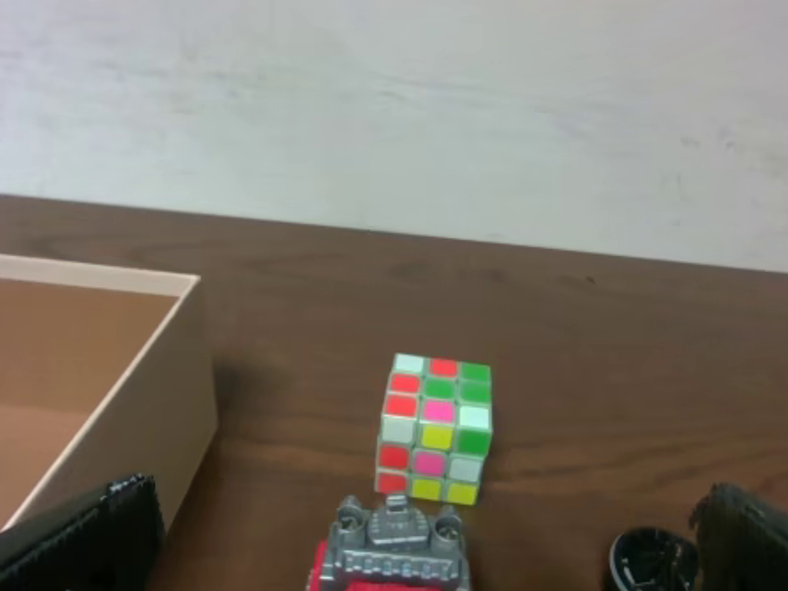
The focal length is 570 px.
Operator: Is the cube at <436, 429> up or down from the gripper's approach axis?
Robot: down
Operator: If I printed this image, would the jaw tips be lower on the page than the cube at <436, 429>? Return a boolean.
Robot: true
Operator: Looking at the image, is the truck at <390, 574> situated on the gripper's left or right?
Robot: left
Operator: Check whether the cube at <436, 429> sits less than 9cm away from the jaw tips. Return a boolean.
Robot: false
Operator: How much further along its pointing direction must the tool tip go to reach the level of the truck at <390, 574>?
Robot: 7.3cm
